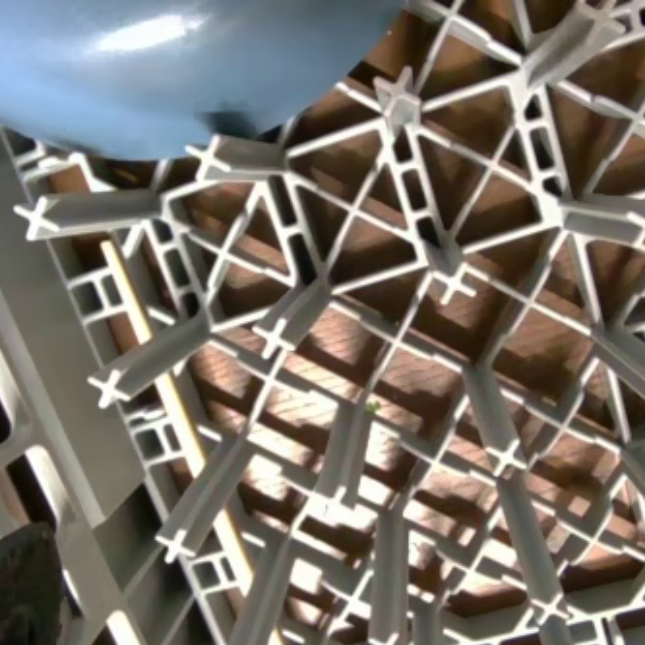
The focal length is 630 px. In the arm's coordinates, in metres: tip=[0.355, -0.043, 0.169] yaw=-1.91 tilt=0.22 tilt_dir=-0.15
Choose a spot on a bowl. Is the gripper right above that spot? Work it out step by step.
Bowl: at (150, 61)
Spot straight below the gripper: (393, 347)
Gap right in the picture ≈ -0.059 m
Gap up in the picture ≈ 0.089 m
Picture right, in the arm's axes = (cos(yaw), sin(yaw)) = (cos(-1.91), sin(-1.91)) = (-0.333, -0.943)
Picture up, in the arm's axes = (-sin(yaw), cos(yaw)) = (0.943, -0.333)
Move = gap right × picture right + gap up × picture up = -0.059 × (-0.333, -0.943) + 0.089 × (0.943, -0.333) = (0.104, 0.026) m
Target = tip + move = (0.355, -0.043) + (0.104, 0.026) = (0.459, -0.017) m
Length of the move = √(0.104² + 0.026²) = 0.107 m
Lined up (within 0.02 m)? 0.107 ≥ 0.02, so no
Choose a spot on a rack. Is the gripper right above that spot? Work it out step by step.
Rack: at (438, 254)
Spot straight below the gripper: (393, 347)
Gap right in the picture ≈ 0.016 m
Gap up in the picture ≈ 0.038 m
Picture right, in the arm's axes = (cos(yaw), sin(yaw)) = (cos(-1.91), sin(-1.91)) = (-0.333, -0.943)
Picture up, in the arm's axes = (-sin(yaw), cos(yaw)) = (0.943, -0.333)
Move = gap right × picture right + gap up × picture up = 0.016 × (-0.333, -0.943) + 0.038 × (0.943, -0.333) = (0.031, -0.028) m
Target = tip + move = (0.355, -0.043) + (0.031, -0.028) = (0.386, -0.071) m
Length of the move = √(0.031² + (-0.028)²) = 0.042 m
Lined up (within 0.02 m)? 0.042 ≥ 0.02, so no
